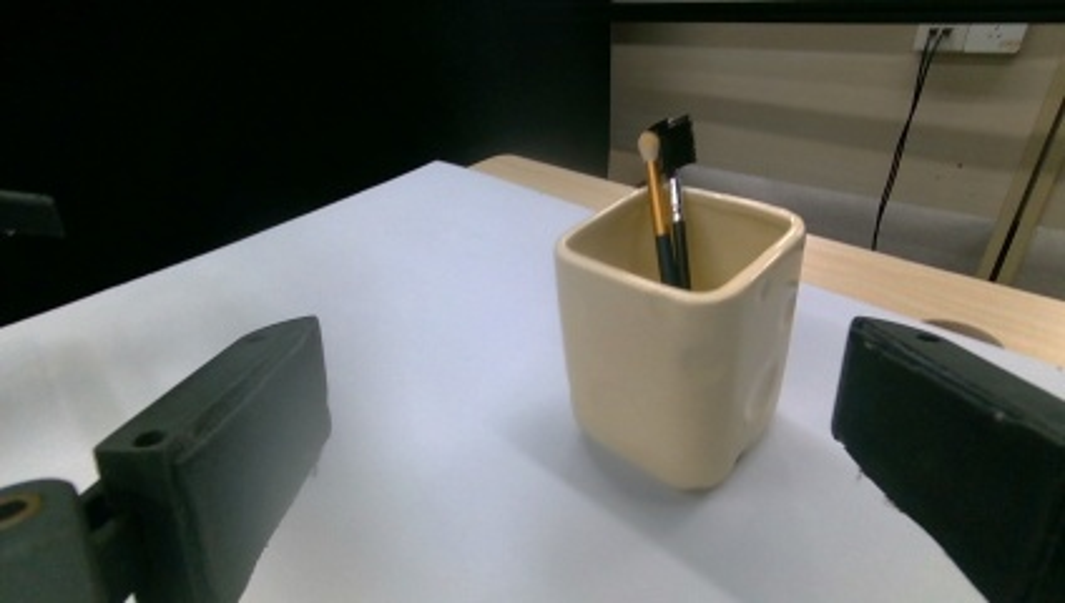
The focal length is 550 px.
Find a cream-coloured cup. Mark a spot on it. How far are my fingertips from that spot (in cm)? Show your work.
Where the fingertips would meet: at (574, 331), depth ≈ 11.2 cm
Cream-coloured cup: at (674, 353), depth ≈ 19.8 cm
Ahead = object depth - fingertip depth = 19.8 - 11.2 = 8.6 cm
Right of the fingertips ≈ 4.3 cm
Down from the fingertips ≈ 1.3 cm
Distance = √(ahead² + right² + down²) = √(8.6² + 4.3² + 1.3²) = 9.7 cm
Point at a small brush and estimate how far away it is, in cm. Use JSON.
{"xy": [649, 144], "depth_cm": 25.4}
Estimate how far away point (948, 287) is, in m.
0.374
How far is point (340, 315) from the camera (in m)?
0.410
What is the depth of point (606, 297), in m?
0.209
